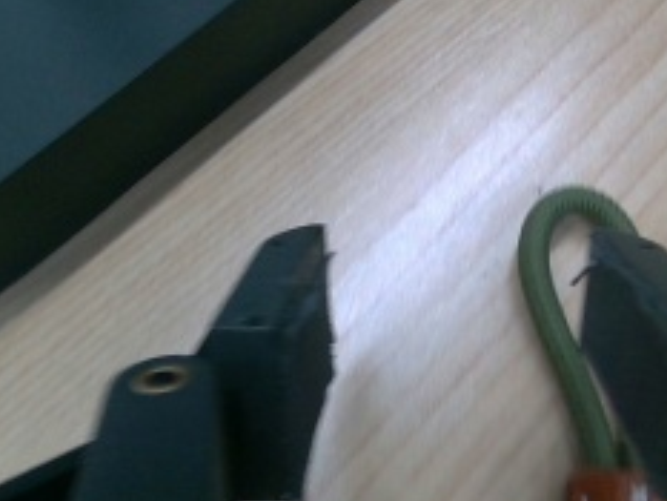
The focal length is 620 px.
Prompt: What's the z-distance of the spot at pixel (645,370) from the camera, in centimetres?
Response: 8.0 cm

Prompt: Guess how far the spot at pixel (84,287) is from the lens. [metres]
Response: 0.156 m

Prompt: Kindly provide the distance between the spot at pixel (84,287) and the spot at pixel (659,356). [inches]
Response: 5.1 in

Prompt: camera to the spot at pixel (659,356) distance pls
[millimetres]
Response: 75 mm

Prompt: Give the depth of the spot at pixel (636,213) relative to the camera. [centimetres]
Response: 14.8 cm

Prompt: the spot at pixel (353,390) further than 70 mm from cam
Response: yes

